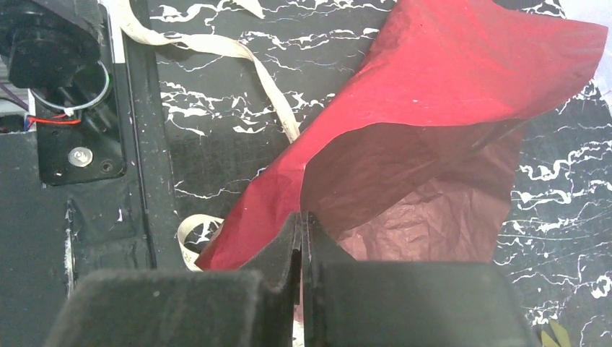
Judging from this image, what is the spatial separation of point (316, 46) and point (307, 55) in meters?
0.02

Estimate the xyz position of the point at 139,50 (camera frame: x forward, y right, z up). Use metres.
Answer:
(0.346, -0.186, 0.140)

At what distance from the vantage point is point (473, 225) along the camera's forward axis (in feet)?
1.29

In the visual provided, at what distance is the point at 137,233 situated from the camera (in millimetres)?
299

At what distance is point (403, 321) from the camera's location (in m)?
0.03

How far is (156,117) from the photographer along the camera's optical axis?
33.1cm

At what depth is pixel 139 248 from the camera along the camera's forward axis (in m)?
0.29

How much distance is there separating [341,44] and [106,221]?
1.131 ft

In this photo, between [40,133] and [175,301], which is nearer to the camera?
[175,301]

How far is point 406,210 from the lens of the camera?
0.38 metres

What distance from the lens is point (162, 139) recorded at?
327mm

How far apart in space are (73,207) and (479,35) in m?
0.51

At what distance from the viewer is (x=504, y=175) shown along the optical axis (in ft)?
1.40

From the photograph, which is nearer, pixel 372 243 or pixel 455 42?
pixel 372 243

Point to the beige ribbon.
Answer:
(265, 80)

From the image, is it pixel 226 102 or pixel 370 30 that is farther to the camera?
pixel 370 30

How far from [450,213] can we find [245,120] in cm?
27.5

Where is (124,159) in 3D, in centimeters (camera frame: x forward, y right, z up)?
(31.1, -18.2, 1.7)
